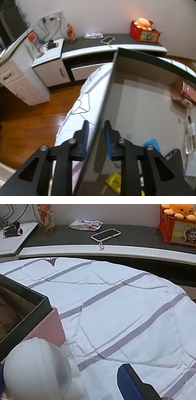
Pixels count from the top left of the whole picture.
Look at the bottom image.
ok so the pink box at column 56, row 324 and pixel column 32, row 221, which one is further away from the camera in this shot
Pixel column 32, row 221.
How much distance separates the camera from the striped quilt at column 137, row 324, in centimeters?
18.1 centimeters.
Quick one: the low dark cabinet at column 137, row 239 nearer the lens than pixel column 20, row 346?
No.
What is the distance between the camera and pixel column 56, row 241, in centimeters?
95.3 centimeters.
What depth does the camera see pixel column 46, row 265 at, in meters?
0.260 meters.
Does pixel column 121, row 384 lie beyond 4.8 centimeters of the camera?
Yes.
